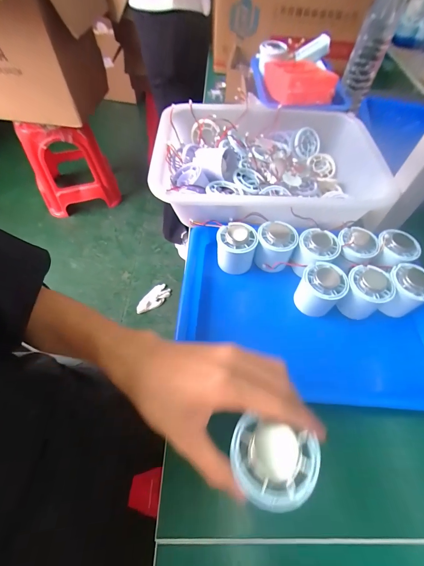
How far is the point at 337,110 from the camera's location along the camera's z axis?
0.488 metres

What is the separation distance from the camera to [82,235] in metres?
1.357

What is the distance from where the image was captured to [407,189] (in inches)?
13.86

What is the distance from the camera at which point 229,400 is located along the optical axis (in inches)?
6.31

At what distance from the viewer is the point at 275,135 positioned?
0.496 metres

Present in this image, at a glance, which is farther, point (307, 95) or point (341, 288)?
point (307, 95)

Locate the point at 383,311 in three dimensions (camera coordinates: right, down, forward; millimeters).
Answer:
(230, 40, 338)

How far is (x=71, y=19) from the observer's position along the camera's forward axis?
84.3 cm

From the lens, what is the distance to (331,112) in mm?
480

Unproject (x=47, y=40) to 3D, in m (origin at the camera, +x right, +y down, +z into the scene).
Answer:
(-0.499, -0.733, 0.846)

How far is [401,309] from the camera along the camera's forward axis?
0.325m

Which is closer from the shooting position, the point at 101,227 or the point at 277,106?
the point at 277,106

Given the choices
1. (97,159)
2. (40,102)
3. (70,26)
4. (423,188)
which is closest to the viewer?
(423,188)

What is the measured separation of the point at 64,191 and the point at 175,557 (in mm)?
1458

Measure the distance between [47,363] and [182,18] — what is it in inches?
36.34

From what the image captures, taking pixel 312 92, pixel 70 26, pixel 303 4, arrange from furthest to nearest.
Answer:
pixel 70 26, pixel 303 4, pixel 312 92

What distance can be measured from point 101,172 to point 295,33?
3.399 ft

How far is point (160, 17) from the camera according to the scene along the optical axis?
76.1 cm

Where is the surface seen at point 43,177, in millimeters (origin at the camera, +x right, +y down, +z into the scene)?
(-783, -485, 1273)

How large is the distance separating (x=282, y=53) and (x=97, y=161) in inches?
41.66

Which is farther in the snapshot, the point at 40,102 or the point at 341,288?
the point at 40,102

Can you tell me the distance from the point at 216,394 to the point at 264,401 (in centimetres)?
3.1

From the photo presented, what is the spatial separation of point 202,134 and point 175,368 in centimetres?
46.5
